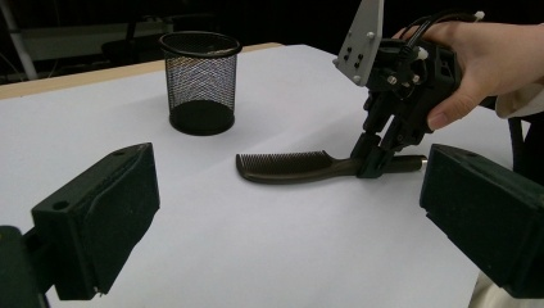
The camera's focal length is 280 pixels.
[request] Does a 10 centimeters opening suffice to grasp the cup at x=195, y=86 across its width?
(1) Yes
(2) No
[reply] (1) Yes
